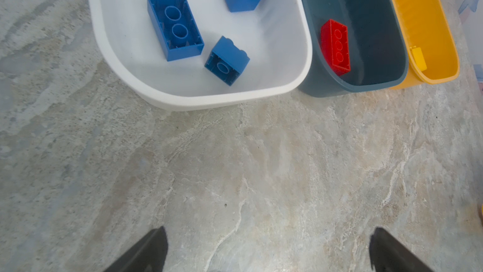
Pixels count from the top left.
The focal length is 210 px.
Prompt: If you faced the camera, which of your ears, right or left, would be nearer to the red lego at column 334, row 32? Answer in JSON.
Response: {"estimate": "left"}

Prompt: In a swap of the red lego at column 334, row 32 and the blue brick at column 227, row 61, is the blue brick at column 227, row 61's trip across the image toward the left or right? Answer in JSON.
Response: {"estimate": "right"}

